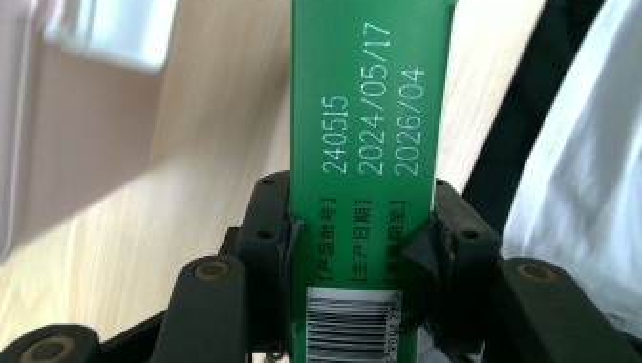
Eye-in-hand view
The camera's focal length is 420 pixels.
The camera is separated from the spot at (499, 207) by 305 mm.
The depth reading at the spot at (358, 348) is 89 mm.
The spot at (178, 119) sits 247 mm from the camera.
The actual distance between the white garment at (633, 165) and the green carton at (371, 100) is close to 275 mm.
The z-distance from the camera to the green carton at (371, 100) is 78 mm.
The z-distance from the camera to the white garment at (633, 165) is 272 mm.
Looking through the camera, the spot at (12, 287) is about 279 mm away.
